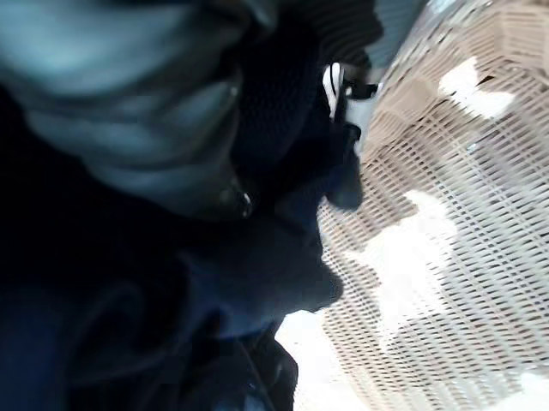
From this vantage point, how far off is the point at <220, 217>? That's 7.4 cm.
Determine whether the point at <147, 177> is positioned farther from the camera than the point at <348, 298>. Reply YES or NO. NO
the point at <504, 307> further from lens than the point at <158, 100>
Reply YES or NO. YES
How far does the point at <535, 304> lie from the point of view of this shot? Depth: 20.4 cm.
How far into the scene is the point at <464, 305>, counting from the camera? Maybe 23.1 cm.
